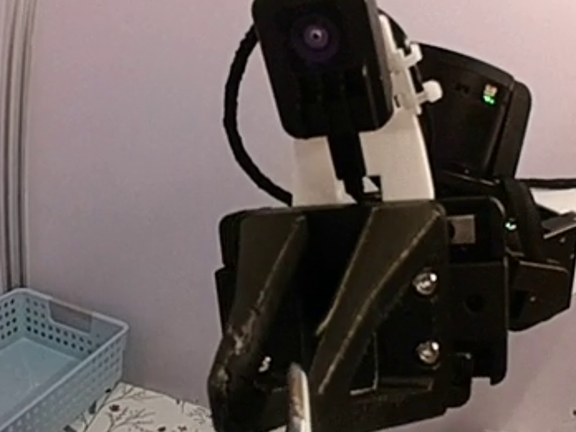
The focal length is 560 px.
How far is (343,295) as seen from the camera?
13.6 centimetres

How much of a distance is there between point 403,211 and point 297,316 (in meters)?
0.044

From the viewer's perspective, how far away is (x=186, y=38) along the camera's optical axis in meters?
0.671

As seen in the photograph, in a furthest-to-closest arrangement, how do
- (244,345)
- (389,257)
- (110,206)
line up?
(110,206)
(389,257)
(244,345)

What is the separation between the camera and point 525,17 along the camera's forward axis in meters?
0.580

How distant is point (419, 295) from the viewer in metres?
0.163

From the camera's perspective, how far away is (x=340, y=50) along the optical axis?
0.533ft

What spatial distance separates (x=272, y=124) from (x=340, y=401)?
22.32 inches

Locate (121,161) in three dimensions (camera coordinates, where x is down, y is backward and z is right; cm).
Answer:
(-7.3, -73.0, -22.2)

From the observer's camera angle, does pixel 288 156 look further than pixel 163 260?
No

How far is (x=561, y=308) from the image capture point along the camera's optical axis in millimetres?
274

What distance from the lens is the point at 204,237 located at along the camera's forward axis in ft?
2.400

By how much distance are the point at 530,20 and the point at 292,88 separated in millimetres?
525

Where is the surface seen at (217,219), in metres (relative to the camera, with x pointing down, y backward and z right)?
(0.004, -0.722, -0.090)

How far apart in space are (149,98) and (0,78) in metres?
0.231

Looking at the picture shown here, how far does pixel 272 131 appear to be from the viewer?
67.4cm

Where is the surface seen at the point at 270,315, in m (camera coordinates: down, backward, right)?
(0.024, -0.133, -0.004)

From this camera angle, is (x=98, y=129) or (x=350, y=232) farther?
(x=98, y=129)

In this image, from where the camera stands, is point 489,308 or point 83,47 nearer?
point 489,308

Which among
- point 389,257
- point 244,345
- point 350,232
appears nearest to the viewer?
point 244,345

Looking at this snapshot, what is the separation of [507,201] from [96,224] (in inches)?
24.62

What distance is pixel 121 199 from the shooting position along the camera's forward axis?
744 mm

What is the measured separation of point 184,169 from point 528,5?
466mm
